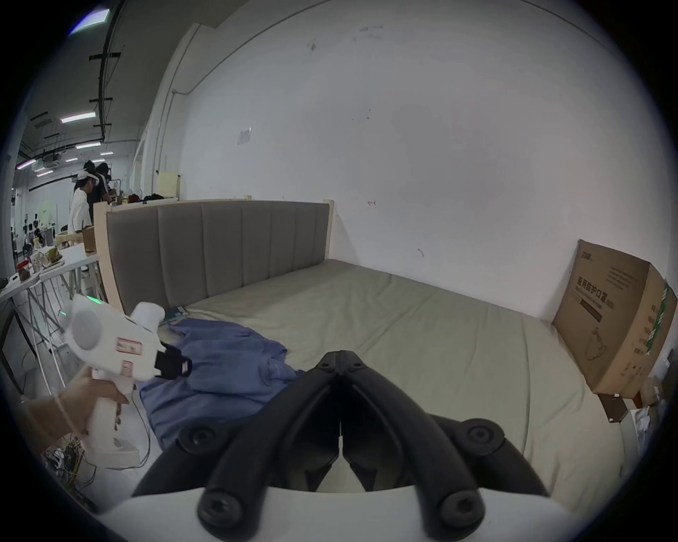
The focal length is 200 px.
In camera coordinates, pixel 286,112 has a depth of 1.240 metres.
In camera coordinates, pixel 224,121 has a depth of 1.666 metres.
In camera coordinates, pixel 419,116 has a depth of 0.833 metres.
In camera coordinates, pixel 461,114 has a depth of 0.716 metres.
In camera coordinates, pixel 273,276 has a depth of 0.922 metres.
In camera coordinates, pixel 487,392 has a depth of 0.346 metres.
